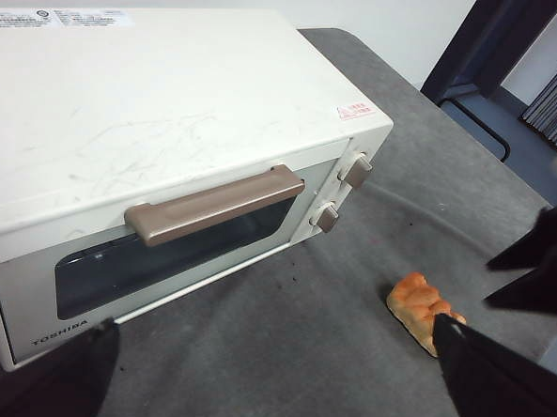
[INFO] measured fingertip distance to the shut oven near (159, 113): 0.23 m
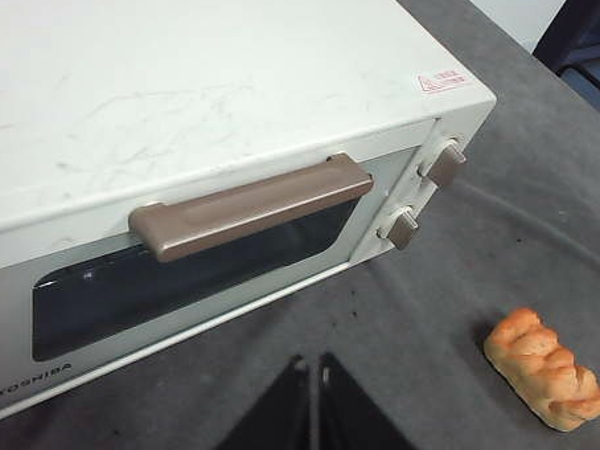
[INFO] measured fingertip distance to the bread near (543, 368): 0.43 m
